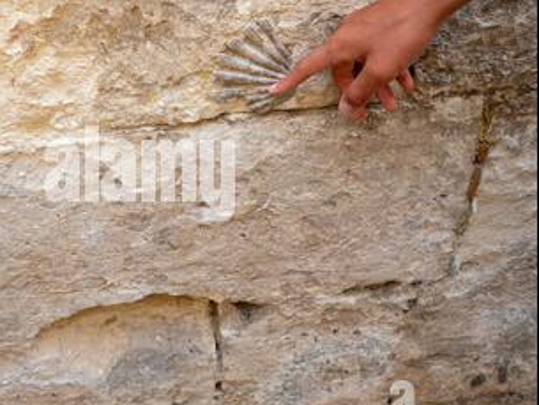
The width of the fossil shell seen at (x=253, y=68) is 8 cm.
